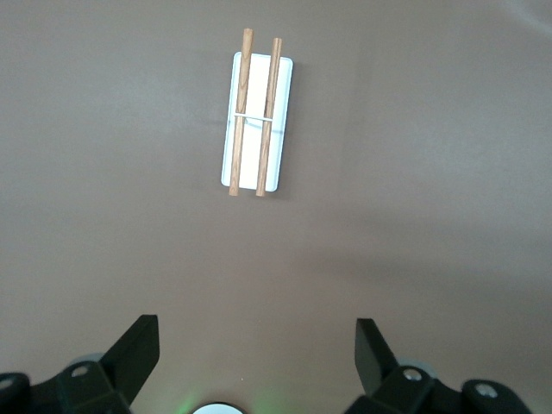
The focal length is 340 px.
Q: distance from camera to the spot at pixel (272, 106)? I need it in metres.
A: 0.514 m
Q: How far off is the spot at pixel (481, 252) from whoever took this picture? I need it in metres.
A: 0.644 m
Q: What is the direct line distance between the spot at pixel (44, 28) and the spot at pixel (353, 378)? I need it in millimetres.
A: 887 mm
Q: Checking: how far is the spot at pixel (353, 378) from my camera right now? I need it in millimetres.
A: 688 mm
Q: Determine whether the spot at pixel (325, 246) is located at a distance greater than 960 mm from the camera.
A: no
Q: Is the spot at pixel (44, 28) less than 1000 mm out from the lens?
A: yes
